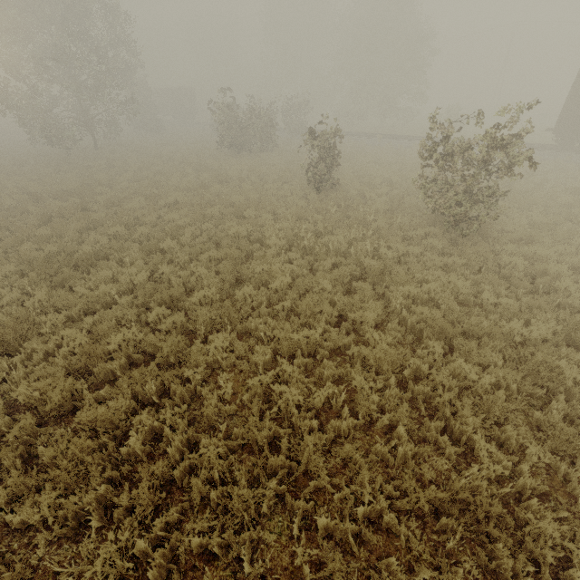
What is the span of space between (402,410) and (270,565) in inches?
104

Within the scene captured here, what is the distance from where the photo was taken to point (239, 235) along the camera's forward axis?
34.3 ft

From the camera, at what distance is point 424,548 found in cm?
349

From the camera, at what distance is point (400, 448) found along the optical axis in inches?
162

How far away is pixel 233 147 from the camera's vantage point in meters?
23.9

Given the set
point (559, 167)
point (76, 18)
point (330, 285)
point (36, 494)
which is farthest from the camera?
point (76, 18)

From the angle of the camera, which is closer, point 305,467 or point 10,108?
point 305,467

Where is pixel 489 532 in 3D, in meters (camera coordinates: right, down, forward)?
(2.24, 2.72, 3.25)

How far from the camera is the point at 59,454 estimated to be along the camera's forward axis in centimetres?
404

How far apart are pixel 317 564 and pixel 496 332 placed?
5067 millimetres

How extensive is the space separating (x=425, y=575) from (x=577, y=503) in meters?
2.42

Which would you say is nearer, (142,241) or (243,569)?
(243,569)

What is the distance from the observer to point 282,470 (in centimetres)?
399

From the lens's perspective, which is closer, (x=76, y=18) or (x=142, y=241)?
(x=142, y=241)

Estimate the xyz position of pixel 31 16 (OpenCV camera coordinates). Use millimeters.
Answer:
(-18401, -19433, 20625)

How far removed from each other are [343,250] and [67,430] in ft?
25.4

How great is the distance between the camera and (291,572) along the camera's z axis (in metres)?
3.35

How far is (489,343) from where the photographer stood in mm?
5793

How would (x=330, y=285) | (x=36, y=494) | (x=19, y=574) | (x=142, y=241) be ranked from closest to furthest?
1. (x=19, y=574)
2. (x=36, y=494)
3. (x=330, y=285)
4. (x=142, y=241)

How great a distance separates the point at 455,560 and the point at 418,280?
6113mm

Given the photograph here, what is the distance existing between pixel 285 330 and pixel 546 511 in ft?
14.6
